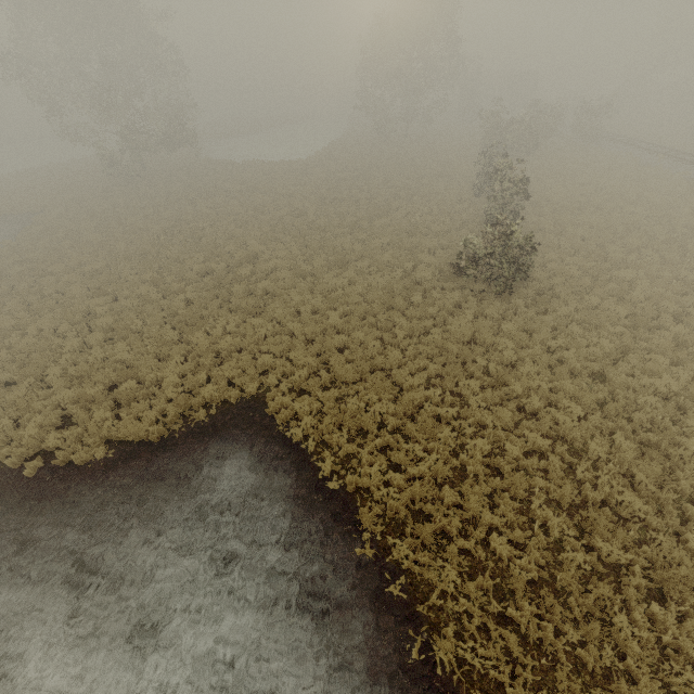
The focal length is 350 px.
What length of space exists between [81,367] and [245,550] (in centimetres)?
916

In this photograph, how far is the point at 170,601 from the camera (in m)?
7.27

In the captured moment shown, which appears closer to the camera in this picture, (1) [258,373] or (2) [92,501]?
(2) [92,501]

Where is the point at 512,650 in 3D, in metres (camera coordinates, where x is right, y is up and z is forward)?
(2.91, -5.33, 6.10)

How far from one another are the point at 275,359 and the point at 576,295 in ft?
41.0

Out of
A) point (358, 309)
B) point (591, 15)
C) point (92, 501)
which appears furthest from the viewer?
point (591, 15)

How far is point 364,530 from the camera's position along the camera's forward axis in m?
7.96

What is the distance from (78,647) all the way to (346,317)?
37.4ft

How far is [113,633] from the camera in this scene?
272 inches

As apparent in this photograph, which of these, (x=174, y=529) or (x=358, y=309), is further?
(x=358, y=309)

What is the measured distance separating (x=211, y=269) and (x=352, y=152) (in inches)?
1071

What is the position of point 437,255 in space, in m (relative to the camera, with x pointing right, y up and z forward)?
(4.63, 4.68, 17.73)

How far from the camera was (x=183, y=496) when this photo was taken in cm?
897

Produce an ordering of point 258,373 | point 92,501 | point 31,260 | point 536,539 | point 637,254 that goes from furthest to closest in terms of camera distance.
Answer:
1. point 31,260
2. point 637,254
3. point 258,373
4. point 92,501
5. point 536,539

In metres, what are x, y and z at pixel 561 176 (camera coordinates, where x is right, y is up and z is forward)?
(16.80, 13.40, 27.22)

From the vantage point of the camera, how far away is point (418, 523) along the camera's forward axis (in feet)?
26.2

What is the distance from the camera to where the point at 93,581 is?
761 cm

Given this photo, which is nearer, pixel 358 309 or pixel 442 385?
pixel 442 385

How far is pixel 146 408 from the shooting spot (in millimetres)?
11062
